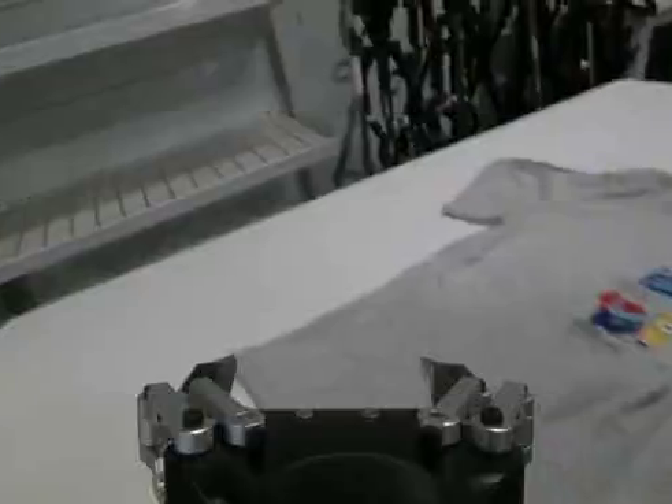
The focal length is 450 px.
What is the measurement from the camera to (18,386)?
1.549 feet

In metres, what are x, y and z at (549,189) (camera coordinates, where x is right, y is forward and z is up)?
(0.287, 0.634, 0.084)

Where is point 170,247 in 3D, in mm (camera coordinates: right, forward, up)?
(-515, 1366, 15)

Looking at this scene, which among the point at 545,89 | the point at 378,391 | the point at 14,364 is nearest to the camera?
the point at 378,391

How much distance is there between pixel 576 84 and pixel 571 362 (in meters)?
1.370

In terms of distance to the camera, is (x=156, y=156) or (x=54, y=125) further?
(x=156, y=156)

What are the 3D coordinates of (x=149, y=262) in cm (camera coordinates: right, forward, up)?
(-57.5, 134.9, -3.2)

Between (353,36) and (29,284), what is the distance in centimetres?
117.0

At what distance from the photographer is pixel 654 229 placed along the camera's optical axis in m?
0.526

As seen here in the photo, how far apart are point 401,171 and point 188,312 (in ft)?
1.369

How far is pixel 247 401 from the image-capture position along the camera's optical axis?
41.2 centimetres

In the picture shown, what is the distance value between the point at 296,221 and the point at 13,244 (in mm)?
724

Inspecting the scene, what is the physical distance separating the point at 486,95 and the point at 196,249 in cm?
130.9

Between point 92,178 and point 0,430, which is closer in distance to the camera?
point 0,430

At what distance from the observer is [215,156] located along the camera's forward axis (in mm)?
1201

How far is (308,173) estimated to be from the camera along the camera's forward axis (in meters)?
1.495

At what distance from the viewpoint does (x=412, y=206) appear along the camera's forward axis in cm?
66.0

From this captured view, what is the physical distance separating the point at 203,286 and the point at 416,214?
30.7 cm

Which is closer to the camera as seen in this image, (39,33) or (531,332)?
(531,332)

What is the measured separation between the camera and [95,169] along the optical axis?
121.3 cm

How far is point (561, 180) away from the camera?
2.118ft

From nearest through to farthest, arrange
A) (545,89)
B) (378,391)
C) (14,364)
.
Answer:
(378,391)
(14,364)
(545,89)

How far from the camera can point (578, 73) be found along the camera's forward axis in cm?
144.7
